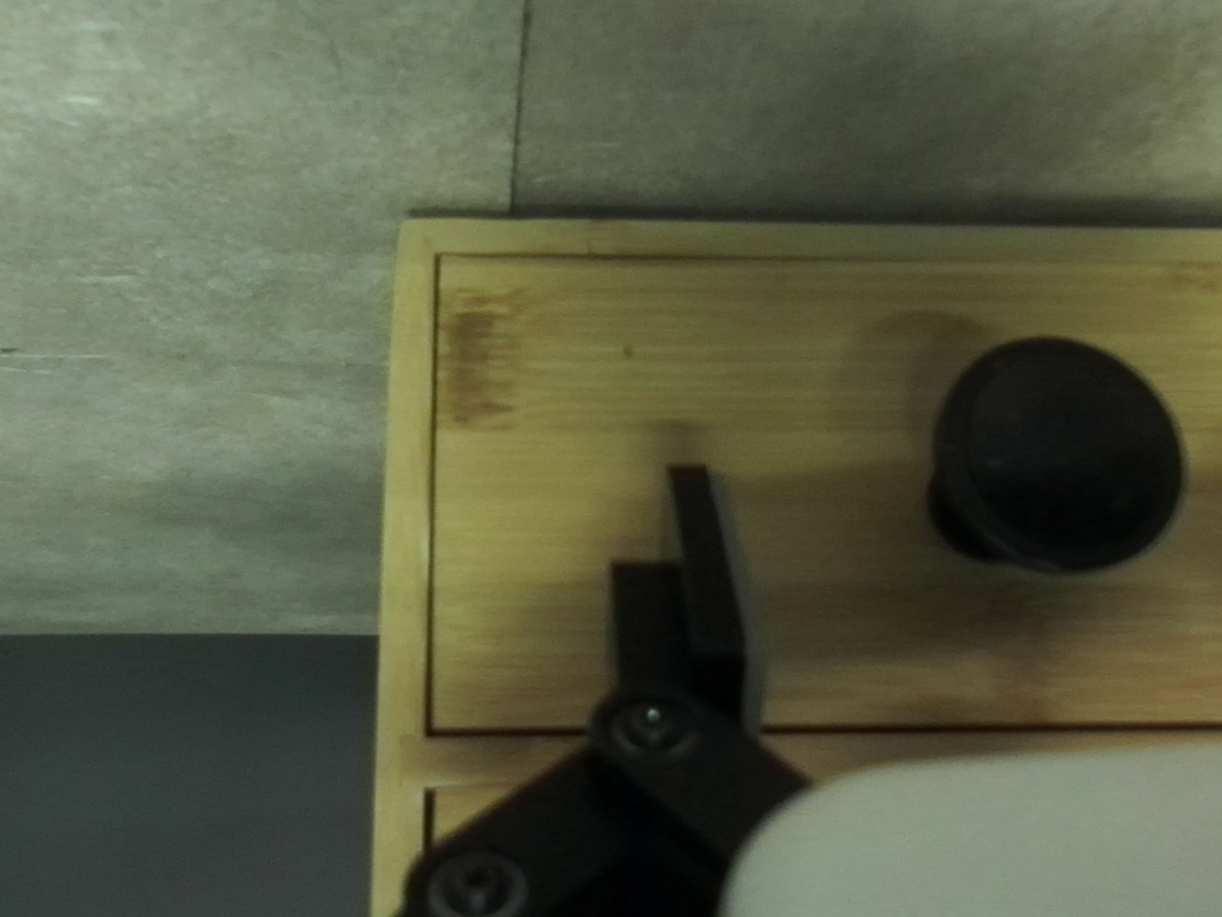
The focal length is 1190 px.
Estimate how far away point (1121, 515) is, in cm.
14.8
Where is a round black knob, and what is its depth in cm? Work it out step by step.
Position in the image: (1057, 456)
Opposite edges: (932, 447), (1183, 464)
Apparent span = sqrt((1183 - 932)^2 + (464 - 447)^2) = 252 px
Physical span ≈ 3.0 cm
Depth = focal length * physical span / apparent span = 1190 * 3.0 / 252 = 14.2 cm
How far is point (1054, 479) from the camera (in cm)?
15.1
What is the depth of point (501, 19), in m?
0.14
